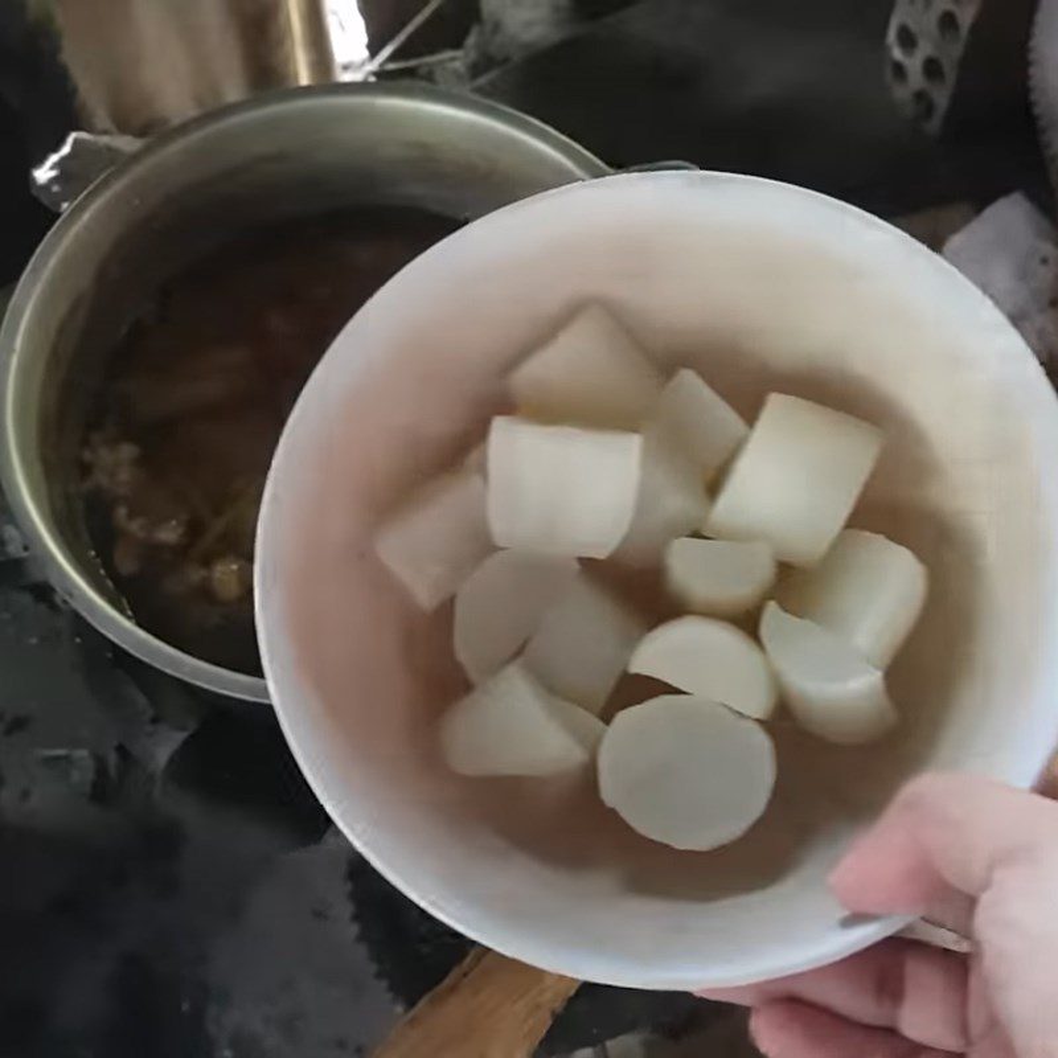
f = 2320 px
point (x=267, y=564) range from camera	53.4cm
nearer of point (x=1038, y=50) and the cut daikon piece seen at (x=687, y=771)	The cut daikon piece seen at (x=687, y=771)
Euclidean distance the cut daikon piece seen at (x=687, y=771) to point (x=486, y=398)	11.0cm
